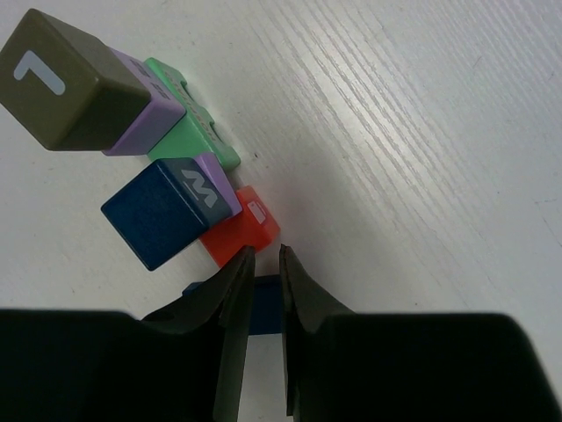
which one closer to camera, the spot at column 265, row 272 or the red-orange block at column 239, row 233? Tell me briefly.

The red-orange block at column 239, row 233 is in front.

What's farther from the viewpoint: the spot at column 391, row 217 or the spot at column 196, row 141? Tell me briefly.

The spot at column 391, row 217 is further.

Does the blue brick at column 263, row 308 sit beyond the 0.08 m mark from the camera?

yes

